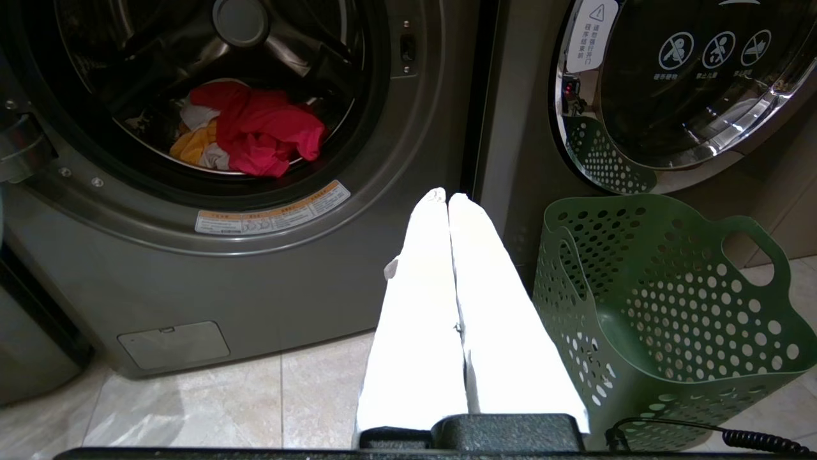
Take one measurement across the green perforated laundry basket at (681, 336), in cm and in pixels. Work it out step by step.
Real span ≈ 38.5 cm
Edge pixels: (629, 196), (714, 424)
Span in the image = √((714 − 629)² + (424 − 196)²) = 243 px
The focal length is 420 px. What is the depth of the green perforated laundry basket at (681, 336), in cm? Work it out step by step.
Distance = focal length × real span ÷ span in the image = 420 × 38.5 ÷ 243 = 66.5 cm
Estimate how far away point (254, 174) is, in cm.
68.9
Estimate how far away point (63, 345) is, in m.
0.75
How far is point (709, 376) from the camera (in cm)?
67.9
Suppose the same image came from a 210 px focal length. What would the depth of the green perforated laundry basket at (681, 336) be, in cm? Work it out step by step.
Distance = focal length × real span ÷ span in the image = 210 × 38.5 ÷ 243 = 33.3 cm
